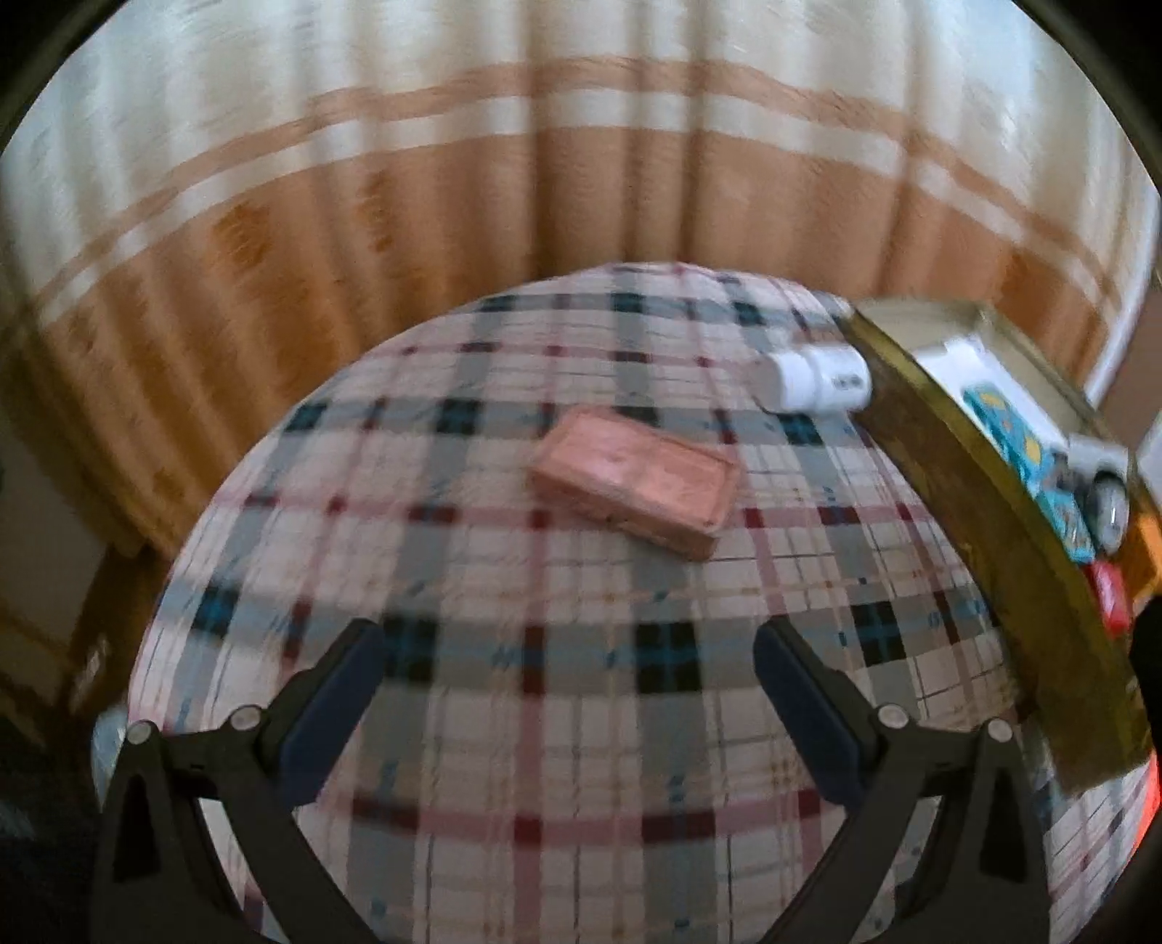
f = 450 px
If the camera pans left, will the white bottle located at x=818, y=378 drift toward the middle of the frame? No.
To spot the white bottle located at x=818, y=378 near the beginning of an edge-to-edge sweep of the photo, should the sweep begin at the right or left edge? Right.
